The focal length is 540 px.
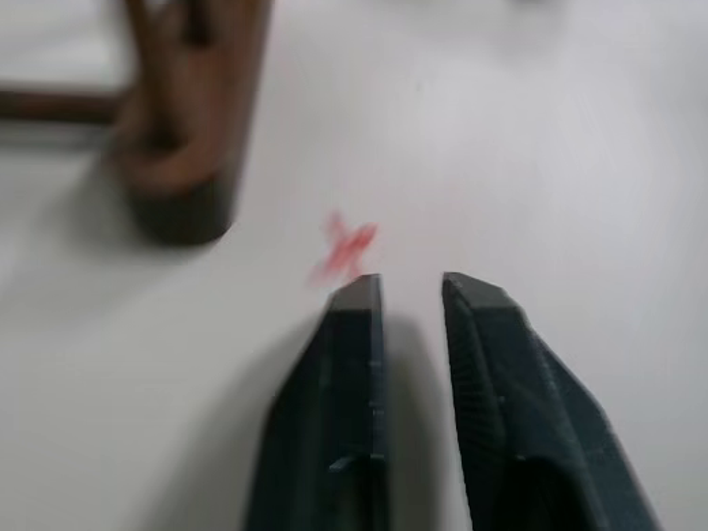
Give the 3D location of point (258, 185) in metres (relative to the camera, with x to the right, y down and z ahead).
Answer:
(-0.022, -0.019, 0.125)

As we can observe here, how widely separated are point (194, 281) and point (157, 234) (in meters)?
0.01

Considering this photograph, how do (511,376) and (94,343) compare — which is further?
(94,343)

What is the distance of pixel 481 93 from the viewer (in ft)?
0.51

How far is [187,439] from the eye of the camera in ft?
0.30

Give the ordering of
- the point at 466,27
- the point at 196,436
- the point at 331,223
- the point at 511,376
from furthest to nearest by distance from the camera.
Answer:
the point at 466,27 > the point at 331,223 > the point at 196,436 > the point at 511,376

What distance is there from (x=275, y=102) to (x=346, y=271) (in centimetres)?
5.5

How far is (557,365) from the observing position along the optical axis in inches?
2.84

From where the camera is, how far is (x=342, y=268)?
0.11m

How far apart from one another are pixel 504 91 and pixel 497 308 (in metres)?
0.10

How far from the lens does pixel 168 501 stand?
0.09m

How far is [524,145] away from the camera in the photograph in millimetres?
144

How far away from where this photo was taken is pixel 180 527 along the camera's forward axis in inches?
3.33

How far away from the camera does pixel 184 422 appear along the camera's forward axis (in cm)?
9.3

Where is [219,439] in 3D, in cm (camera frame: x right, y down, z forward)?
(-2.3, 2.9, 9.2)

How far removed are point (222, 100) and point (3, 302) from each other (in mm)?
59

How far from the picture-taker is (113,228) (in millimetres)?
115

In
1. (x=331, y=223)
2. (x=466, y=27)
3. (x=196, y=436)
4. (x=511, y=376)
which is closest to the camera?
(x=511, y=376)

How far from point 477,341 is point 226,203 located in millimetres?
63

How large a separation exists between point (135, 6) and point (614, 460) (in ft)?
0.31

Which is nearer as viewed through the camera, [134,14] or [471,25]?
[134,14]

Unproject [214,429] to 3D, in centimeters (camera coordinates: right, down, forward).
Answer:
(-2.4, 2.8, 9.3)

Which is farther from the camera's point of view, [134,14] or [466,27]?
[466,27]
